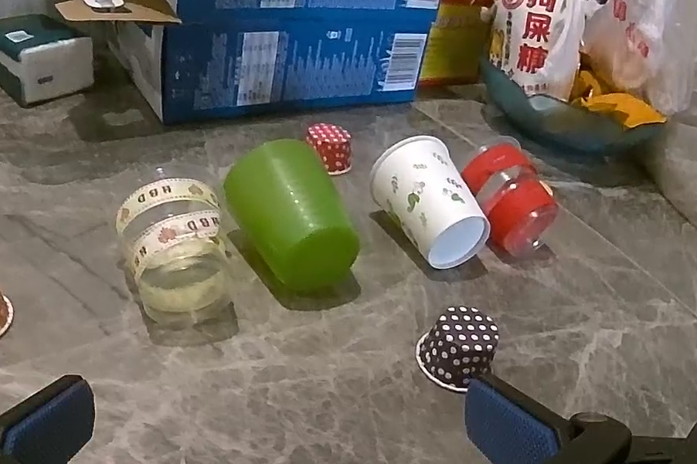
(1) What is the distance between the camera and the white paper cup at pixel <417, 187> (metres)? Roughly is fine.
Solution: The white paper cup at pixel <417, 187> sits about 0.39 metres away.
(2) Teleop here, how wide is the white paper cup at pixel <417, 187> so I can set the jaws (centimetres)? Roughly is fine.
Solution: Just about 6 centimetres.
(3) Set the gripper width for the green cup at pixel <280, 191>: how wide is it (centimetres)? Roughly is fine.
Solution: It's about 6 centimetres across.
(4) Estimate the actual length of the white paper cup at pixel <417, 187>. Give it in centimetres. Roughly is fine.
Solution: around 10 centimetres
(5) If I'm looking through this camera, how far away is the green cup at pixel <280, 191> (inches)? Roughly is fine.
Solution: 14 inches from the camera.
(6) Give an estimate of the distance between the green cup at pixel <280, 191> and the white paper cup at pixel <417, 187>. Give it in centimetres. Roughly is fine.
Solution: About 10 centimetres apart.
